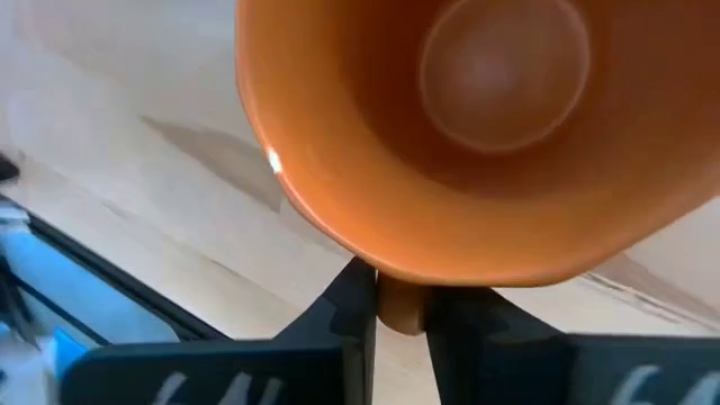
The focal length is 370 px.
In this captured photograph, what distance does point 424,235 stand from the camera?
0.076m

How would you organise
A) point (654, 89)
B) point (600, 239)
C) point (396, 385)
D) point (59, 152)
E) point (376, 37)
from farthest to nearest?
point (59, 152), point (396, 385), point (376, 37), point (654, 89), point (600, 239)

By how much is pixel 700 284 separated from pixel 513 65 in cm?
10.8

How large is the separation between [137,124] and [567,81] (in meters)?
0.242

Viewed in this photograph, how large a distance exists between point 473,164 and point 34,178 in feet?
1.176

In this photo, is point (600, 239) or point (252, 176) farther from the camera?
point (252, 176)

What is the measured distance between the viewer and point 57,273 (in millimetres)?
320

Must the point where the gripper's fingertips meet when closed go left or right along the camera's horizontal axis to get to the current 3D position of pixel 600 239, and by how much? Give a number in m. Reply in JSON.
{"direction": "right", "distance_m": 0.029}

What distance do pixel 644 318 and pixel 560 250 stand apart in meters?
0.119

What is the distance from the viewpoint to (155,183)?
24.0cm

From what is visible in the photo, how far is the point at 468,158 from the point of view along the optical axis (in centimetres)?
12.6

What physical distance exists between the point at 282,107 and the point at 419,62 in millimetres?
73

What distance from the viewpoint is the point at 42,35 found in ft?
0.824

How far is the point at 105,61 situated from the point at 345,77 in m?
0.215

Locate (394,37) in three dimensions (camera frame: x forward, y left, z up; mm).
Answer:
(119, -9, 54)

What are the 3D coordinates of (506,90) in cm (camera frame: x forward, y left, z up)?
(12.8, -4.9, 4.0)

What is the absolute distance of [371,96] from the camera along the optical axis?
0.113 m

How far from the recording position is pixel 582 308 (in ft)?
0.504

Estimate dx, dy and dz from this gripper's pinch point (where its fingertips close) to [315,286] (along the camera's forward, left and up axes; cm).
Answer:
(9.7, 4.0, -2.8)

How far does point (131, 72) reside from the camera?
0.739 ft

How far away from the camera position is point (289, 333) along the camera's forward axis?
0.060 meters

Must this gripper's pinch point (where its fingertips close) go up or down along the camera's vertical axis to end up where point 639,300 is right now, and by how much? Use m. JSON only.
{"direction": "down", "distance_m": 0.020}

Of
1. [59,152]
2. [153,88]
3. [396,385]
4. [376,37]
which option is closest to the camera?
[376,37]

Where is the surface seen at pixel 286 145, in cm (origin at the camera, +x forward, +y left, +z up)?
(7.6, 1.7, 1.2)

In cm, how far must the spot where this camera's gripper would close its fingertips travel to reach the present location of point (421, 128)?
4.9

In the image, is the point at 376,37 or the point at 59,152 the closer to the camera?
the point at 376,37
